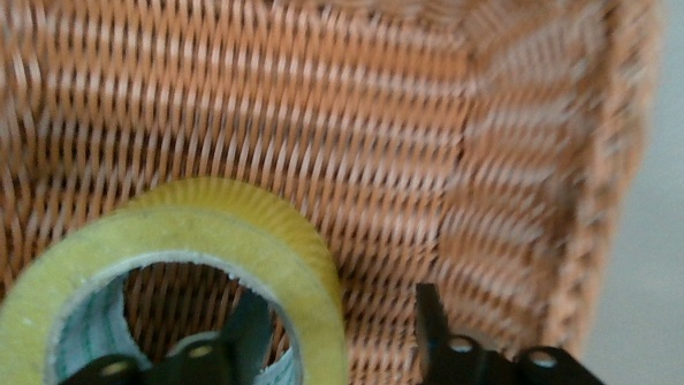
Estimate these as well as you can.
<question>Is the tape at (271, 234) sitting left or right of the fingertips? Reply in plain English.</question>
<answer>Aligning the TCP with the tape at (271, 234) requires a shift to the left.</answer>
